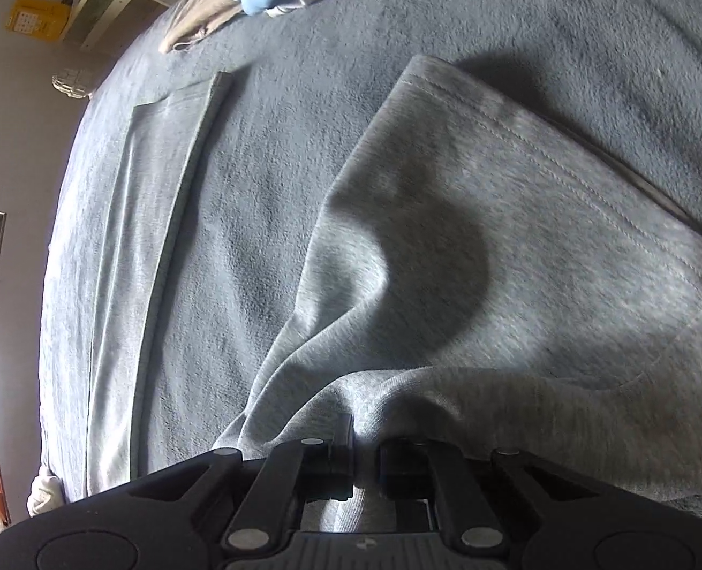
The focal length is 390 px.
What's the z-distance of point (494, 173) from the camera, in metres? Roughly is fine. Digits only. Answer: 0.18
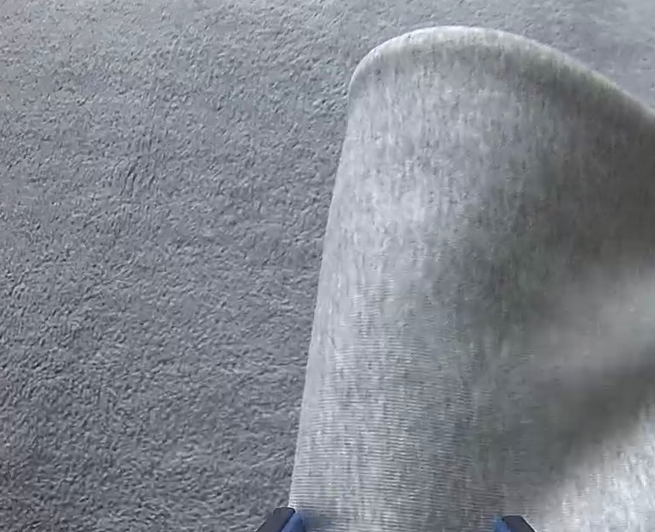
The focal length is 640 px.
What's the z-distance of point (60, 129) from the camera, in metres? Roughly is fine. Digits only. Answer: 0.21
